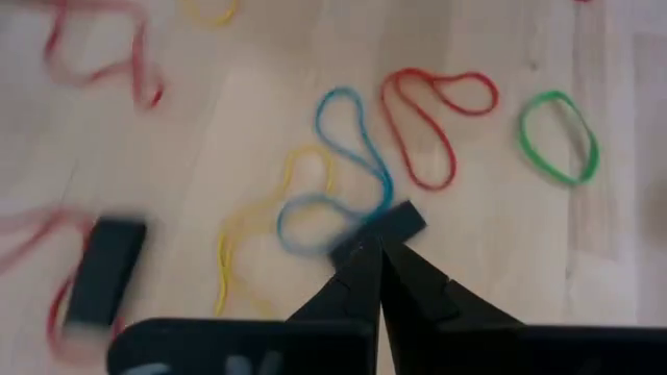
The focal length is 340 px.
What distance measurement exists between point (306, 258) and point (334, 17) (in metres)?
0.168

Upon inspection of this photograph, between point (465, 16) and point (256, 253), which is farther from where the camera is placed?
point (465, 16)

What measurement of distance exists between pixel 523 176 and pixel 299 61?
0.545 ft

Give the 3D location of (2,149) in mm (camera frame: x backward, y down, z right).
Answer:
(-195, -24, -194)

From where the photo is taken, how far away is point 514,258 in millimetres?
205

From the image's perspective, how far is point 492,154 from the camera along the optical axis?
22.1 centimetres

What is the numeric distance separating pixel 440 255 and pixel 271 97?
0.475ft

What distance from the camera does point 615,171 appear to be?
0.226 m

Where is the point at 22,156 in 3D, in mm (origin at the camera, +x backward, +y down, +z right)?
(-195, -20, -183)

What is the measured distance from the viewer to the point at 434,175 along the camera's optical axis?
21.4 centimetres

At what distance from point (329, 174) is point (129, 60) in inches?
5.86

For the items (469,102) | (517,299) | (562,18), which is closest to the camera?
(517,299)

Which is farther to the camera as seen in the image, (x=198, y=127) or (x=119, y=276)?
(x=198, y=127)

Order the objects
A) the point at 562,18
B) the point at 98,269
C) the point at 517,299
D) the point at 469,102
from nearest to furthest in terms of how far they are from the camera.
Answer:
1. the point at 98,269
2. the point at 517,299
3. the point at 469,102
4. the point at 562,18

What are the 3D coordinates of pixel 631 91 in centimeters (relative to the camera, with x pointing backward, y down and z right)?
(-24.3, -7.3, 21.4)

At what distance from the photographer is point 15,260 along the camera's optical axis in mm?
181

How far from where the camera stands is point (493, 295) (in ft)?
0.652

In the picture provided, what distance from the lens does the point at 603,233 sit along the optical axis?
0.214 metres

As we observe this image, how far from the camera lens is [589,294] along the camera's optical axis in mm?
204

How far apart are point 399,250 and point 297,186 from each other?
0.122 m

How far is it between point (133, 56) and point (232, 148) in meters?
0.091

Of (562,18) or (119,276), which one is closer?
(119,276)

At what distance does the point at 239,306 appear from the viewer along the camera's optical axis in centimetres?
18.5
